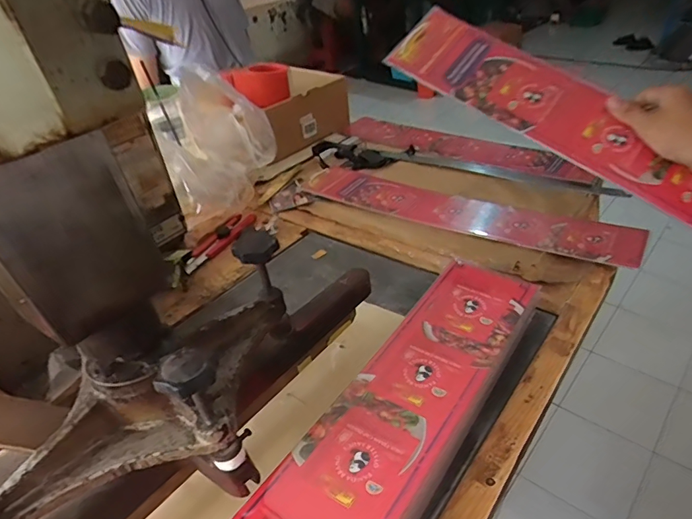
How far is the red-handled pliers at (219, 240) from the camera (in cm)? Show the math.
Opposite edges: (183, 267), (255, 215)
True size across the view: about 13.7 cm
Apparent size = sqrt((255 - 183)^2 + (267 - 215)^2) = 89 px
Focal length: about 460 px
Distance from the camera = focal length * true size / apparent size = 460 * 13.7 / 89 = 70.8 cm
